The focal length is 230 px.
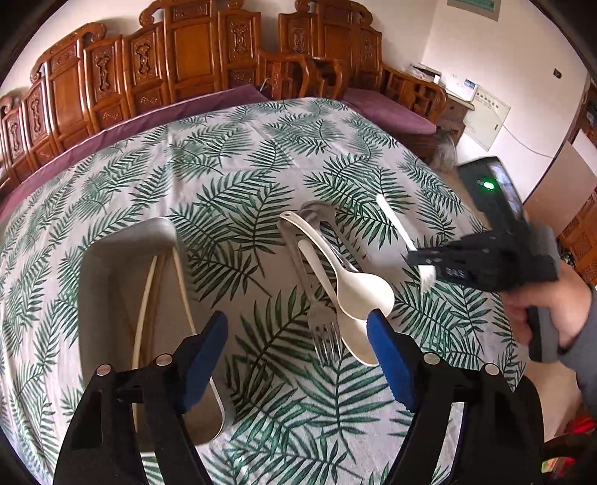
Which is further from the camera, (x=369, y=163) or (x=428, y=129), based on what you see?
(x=428, y=129)

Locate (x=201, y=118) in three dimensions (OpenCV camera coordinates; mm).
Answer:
(-234, -330, 451)

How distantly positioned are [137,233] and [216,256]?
0.310ft

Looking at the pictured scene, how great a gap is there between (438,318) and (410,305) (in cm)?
4.2

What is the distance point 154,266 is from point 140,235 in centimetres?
4.0

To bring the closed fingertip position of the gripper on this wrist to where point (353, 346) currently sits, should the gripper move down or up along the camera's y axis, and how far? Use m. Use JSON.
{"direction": "down", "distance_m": 0.048}

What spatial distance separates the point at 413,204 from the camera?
337 millimetres

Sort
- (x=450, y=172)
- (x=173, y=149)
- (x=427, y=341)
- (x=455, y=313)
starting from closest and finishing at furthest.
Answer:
1. (x=427, y=341)
2. (x=455, y=313)
3. (x=173, y=149)
4. (x=450, y=172)

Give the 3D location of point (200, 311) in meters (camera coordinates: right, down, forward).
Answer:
(-0.097, 0.057, 0.209)

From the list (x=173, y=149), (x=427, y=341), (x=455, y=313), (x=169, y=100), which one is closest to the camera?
(x=427, y=341)

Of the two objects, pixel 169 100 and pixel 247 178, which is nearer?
pixel 247 178

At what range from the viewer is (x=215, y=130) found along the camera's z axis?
1.364ft

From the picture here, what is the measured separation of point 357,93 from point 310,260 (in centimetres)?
118.8

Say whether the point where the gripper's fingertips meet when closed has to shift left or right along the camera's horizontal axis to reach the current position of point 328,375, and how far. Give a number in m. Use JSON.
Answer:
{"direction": "right", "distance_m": 0.028}

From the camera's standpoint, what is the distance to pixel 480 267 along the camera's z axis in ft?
0.464

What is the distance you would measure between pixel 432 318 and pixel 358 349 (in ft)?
0.364

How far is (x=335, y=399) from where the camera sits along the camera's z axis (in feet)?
0.573

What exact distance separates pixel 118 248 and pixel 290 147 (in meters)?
0.327

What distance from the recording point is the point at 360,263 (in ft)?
0.852

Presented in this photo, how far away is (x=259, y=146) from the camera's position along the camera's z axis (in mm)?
384

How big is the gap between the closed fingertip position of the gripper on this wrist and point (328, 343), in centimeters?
9.3

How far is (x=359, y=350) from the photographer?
0.187m

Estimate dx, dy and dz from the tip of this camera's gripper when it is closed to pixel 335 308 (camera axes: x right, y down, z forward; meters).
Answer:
(0.038, 0.020, 0.094)

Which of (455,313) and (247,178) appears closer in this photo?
(455,313)

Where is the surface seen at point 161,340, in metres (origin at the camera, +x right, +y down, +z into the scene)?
(-0.134, 0.085, 0.184)

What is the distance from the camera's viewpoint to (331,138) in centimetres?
43.0

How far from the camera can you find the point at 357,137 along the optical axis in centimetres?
44.9
